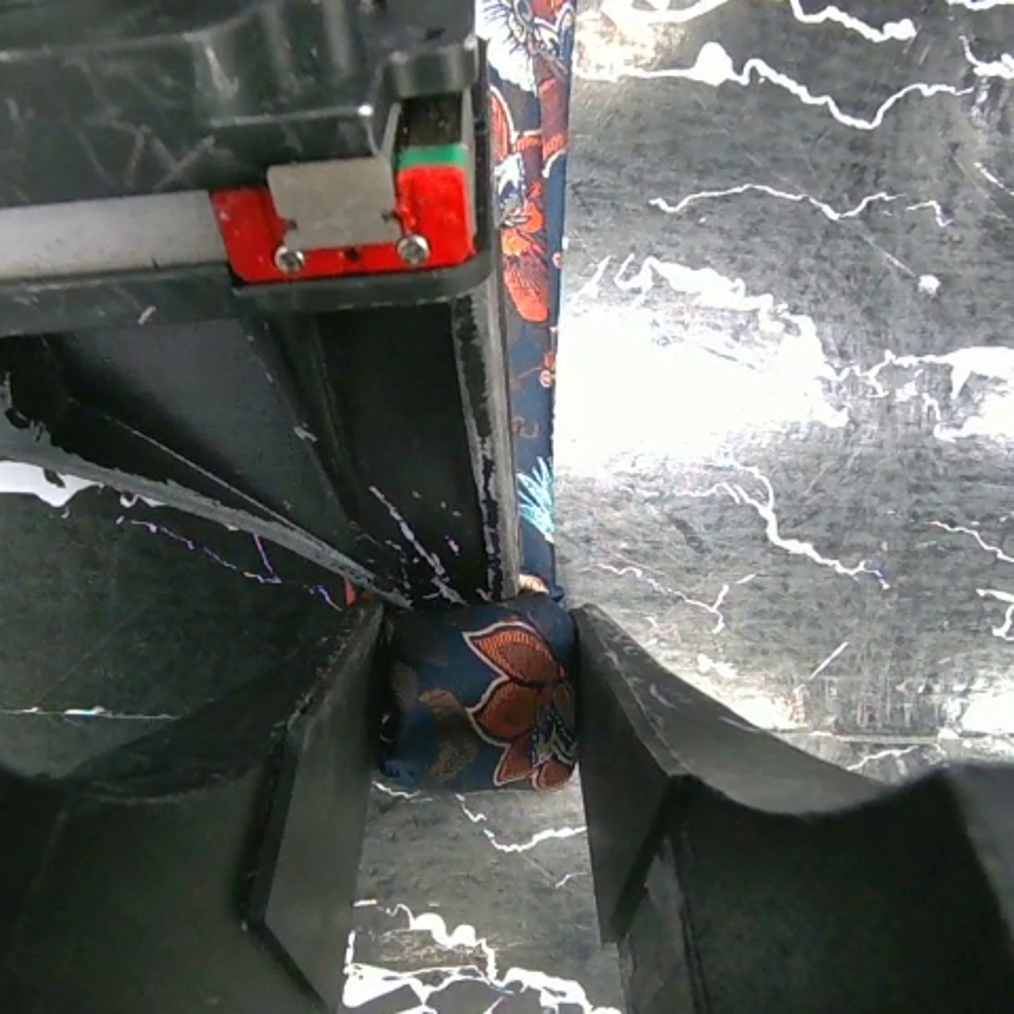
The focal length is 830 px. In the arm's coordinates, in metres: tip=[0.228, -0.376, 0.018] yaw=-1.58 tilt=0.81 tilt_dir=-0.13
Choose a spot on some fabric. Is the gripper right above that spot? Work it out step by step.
Fabric: pixel (484, 677)
Spot straight below the gripper: (474, 621)
Offset right in the picture ≈ -0.001 m
Offset up in the picture ≈ -0.004 m
Picture right, in the arm's axes = (cos(yaw), sin(yaw)) = (cos(-1.58), sin(-1.58)) = (-0.009, -1.000)
Picture up, in the arm's axes = (-sin(yaw), cos(yaw)) = (1.000, -0.009)
Move = offset right * picture right + offset up * picture up = -0.001 * (-0.009, -1.000) + (-0.004) * (1.000, -0.009) = (-0.004, 0.001) m
Goal = tip + move = (0.228, -0.376) + (-0.004, 0.001) = (0.224, -0.375) m
Length of the move = sqrt((-0.004)^2 + 0.001^2) = 0.004 m
Lined up (within 0.02 m)? 0.004 < 0.02, so yes
